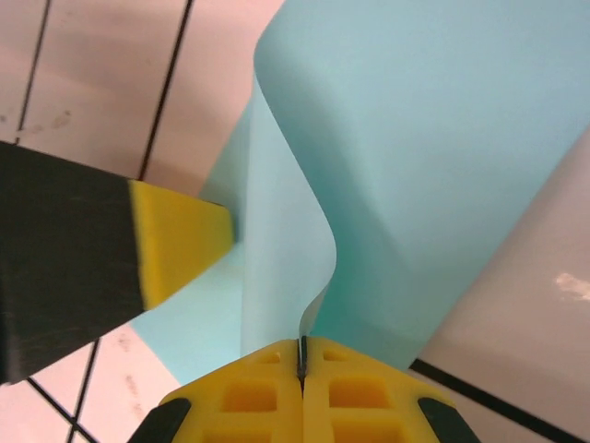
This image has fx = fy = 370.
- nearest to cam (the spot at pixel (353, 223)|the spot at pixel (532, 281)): The spot at pixel (532, 281)
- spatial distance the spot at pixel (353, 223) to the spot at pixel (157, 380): 4.1 inches
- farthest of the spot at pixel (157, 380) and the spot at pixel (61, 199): The spot at pixel (157, 380)
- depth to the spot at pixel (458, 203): 3.9 inches
